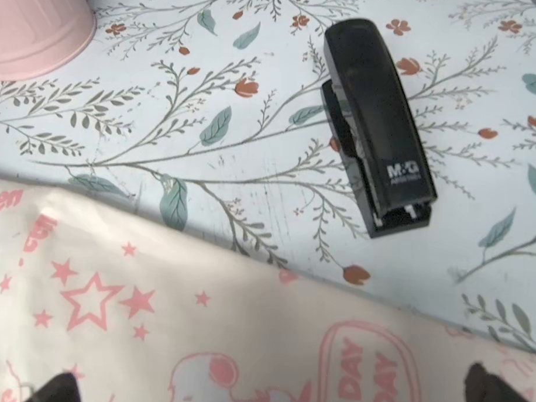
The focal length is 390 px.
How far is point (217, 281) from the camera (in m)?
0.180
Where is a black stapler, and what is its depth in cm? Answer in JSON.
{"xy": [378, 126], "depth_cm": 18.5}
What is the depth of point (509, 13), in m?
0.297
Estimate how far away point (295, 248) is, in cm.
19.6
